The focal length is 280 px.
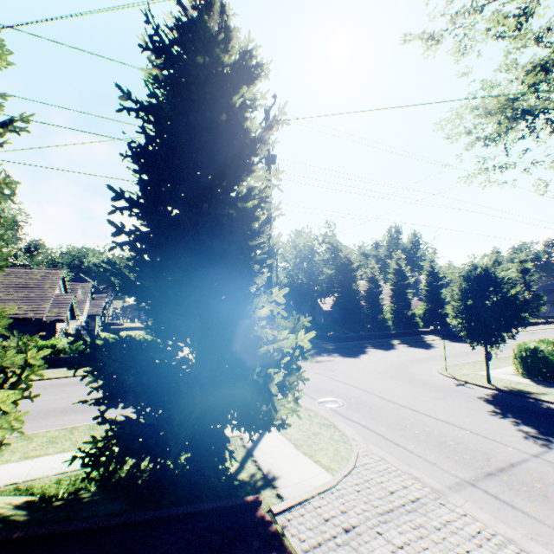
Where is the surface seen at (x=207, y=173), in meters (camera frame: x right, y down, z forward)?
(-1.48, -2.20, 5.90)

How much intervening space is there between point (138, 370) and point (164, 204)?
3.46m

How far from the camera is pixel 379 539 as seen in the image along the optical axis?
4.72 m

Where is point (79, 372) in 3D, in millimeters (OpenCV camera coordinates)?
(-12351, 5973, 17297)

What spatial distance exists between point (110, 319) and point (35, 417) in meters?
62.6

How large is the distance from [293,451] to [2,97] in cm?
1089

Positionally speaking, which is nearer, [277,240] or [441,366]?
[277,240]

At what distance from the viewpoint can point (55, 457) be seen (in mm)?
7441

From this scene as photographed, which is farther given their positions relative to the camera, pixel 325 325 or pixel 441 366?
pixel 325 325

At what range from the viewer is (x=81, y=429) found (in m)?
9.09

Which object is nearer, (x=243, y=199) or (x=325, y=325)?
(x=243, y=199)

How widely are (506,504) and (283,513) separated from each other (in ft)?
14.7

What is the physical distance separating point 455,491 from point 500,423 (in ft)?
16.2

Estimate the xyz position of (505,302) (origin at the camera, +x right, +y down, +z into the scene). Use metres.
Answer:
(10.40, 1.16, 12.58)

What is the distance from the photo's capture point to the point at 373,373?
16219mm

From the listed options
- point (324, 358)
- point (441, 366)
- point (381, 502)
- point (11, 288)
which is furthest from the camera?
point (11, 288)

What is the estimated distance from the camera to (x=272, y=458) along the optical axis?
722 centimetres

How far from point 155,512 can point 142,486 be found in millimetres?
745

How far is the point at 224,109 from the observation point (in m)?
5.78

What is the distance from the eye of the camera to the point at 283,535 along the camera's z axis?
16.4ft

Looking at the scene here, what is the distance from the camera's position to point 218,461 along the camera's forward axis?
524 cm

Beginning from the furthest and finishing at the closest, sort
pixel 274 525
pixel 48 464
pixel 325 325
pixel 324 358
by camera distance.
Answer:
1. pixel 325 325
2. pixel 324 358
3. pixel 48 464
4. pixel 274 525

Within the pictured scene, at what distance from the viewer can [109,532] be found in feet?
14.7
